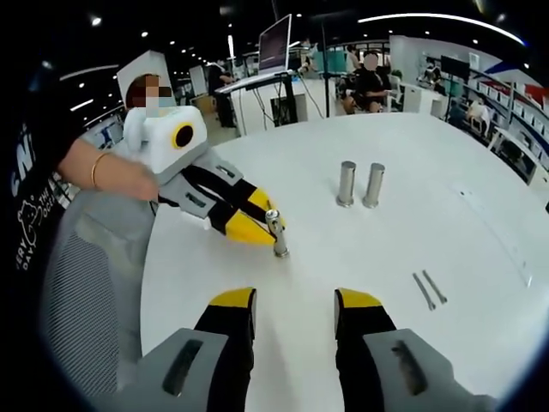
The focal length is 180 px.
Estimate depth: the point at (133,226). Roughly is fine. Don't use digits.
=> Twenty-five centimetres
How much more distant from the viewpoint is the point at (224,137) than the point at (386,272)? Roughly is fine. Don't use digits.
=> Two hundred fifty-four centimetres
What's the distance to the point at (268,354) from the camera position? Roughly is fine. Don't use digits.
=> Thirteen centimetres
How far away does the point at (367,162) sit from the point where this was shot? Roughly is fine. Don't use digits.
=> Thirty-four centimetres
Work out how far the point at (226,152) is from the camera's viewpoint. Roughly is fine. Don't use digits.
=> Forty-five centimetres
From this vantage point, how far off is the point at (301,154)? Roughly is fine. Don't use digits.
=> Thirty-nine centimetres
